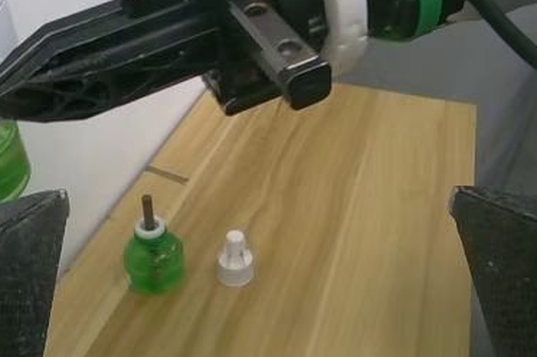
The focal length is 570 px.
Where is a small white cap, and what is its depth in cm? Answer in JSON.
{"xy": [235, 259], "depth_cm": 40.8}
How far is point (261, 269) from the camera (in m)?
0.427
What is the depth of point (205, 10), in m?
0.178
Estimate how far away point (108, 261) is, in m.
0.452
